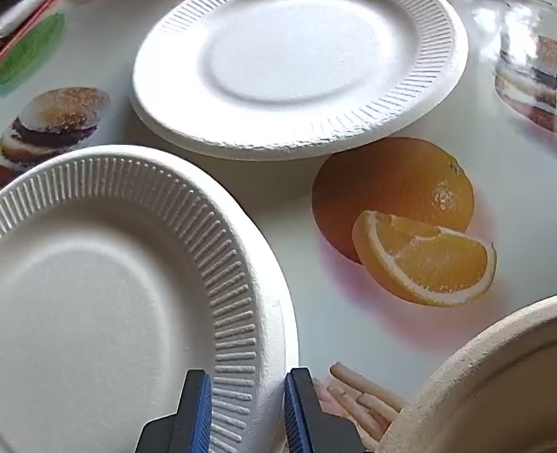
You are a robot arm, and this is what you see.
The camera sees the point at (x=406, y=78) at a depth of 183 millimetres.
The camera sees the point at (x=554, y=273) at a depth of 138 millimetres.
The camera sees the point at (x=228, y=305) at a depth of 133 millimetres.
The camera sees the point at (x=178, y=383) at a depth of 135 millimetres.
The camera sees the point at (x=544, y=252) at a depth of 143 millimetres.
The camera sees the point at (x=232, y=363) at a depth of 127 millimetres.
